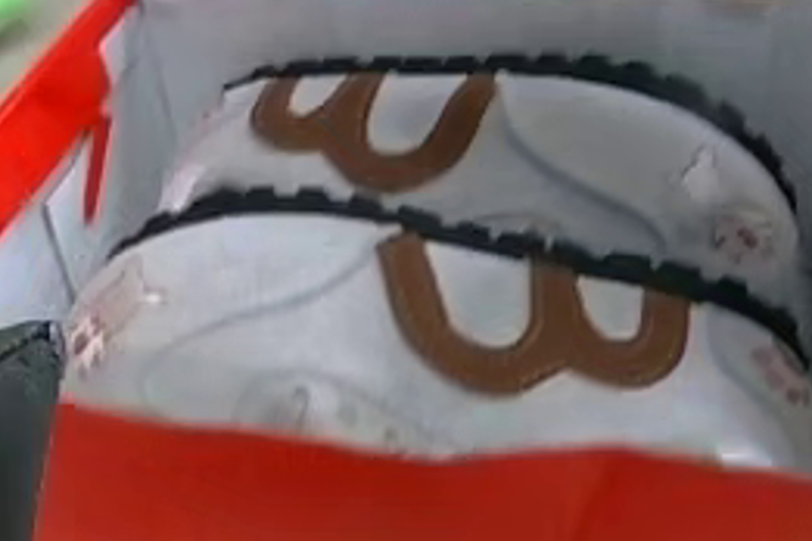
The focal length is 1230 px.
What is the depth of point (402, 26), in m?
0.296
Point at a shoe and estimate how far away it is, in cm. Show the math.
Location: (362, 321)
Edge pixels: (91, 283), (811, 386)
Apparent span = sqrt((811 - 91)^2 + (386 - 283)^2) = 727 px
Physical span: about 14.3 cm
Distance = focal length * physical span / apparent span = 1230 * 14.3 / 727 = 24.2 cm
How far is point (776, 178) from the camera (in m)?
0.270
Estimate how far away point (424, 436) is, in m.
0.219
